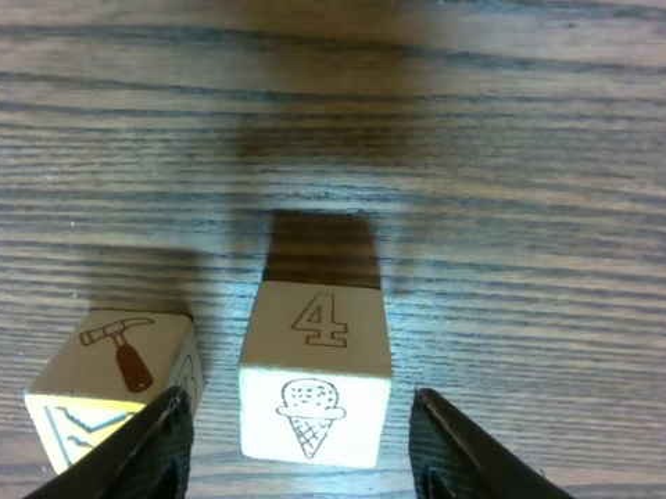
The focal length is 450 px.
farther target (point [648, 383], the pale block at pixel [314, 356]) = point [648, 383]
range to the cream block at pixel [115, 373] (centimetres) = 9.8
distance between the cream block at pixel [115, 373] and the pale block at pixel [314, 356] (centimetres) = 4.7
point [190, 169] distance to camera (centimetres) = 9.7
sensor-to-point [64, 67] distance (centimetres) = 8.7
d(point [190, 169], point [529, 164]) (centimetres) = 7.2
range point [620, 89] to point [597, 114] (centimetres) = 0.5
